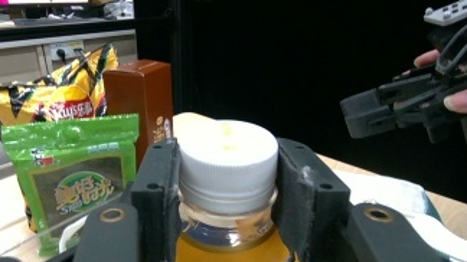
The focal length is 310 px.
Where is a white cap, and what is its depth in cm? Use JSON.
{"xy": [228, 148], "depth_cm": 8.9}
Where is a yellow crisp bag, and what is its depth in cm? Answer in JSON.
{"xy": [64, 95], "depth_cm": 31.6}
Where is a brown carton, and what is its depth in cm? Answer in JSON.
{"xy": [137, 82], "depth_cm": 30.2}
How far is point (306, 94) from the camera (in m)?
1.168
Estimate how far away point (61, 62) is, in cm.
154.4
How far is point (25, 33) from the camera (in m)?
0.998
